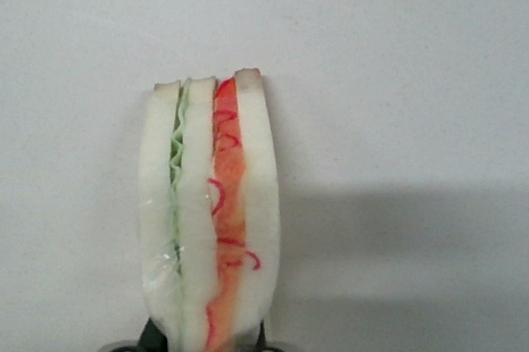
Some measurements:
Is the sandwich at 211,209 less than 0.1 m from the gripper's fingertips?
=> Yes
